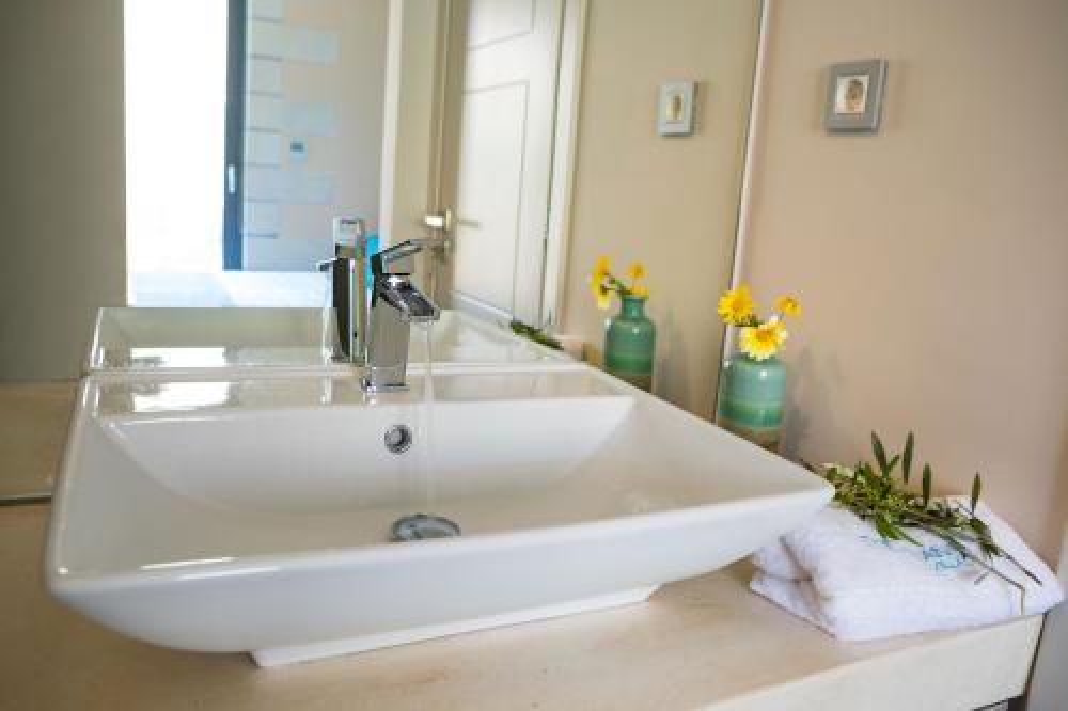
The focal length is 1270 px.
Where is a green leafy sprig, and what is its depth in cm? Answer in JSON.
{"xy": [917, 509], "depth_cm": 117.7}
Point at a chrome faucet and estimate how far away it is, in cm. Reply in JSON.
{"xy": [394, 317], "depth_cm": 127.2}
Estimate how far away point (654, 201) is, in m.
1.570
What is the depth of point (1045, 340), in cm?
116.8
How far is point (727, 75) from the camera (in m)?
1.472
